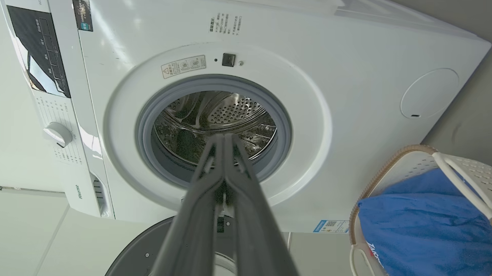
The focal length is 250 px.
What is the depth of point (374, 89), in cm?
45.8
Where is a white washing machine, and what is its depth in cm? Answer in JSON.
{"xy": [176, 52], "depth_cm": 42.0}
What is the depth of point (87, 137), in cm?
52.1
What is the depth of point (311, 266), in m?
1.042
